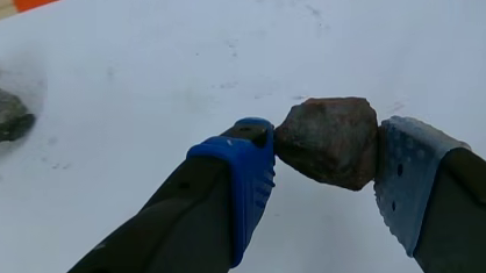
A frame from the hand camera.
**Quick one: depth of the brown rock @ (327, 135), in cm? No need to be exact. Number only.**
13

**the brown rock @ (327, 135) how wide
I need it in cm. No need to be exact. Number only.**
3

